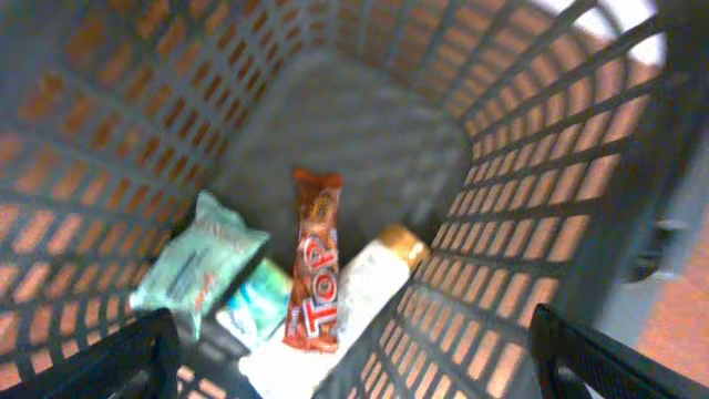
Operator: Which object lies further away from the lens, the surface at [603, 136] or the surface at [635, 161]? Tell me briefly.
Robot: The surface at [603, 136] is deeper.
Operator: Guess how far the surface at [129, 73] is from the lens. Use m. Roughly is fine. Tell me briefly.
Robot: Approximately 0.21 m.
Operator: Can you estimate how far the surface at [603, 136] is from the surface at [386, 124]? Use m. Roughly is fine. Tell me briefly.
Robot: They're about 0.23 m apart.
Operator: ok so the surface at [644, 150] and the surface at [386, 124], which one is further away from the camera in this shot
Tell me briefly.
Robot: The surface at [386, 124], by depth.
